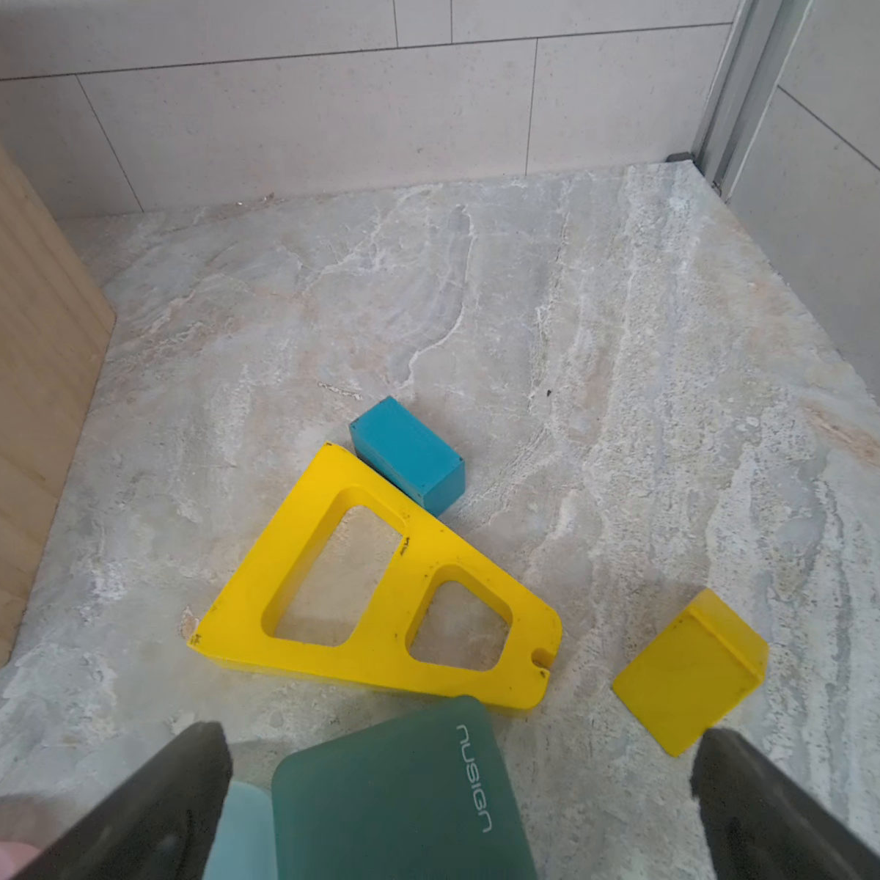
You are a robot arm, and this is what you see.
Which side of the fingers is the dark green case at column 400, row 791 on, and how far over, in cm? 1.9 cm to the left or so.
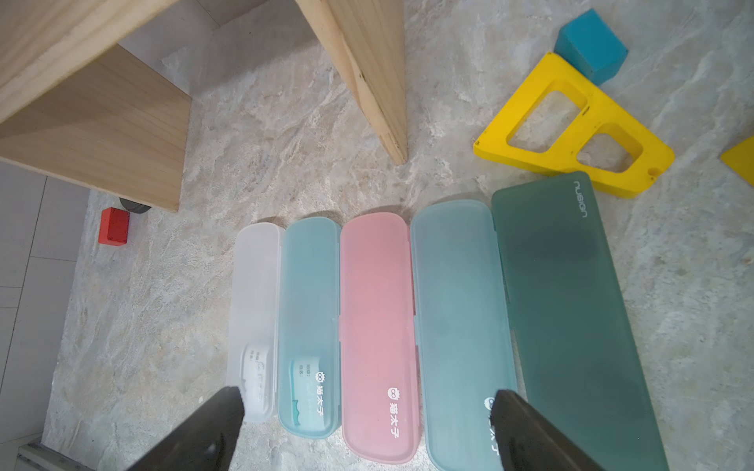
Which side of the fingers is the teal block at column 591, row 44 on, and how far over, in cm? 18.0 cm to the right or so.
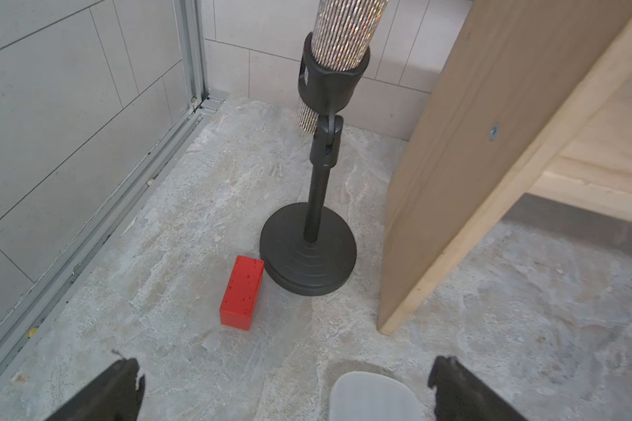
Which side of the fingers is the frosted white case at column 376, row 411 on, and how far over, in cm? 7.4 cm to the right or so.
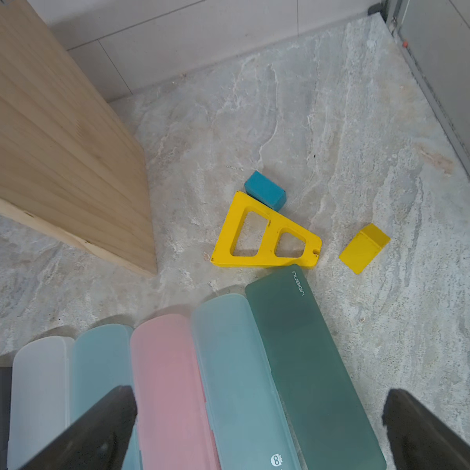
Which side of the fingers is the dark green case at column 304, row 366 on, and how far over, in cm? 4.6 cm to the right or so.
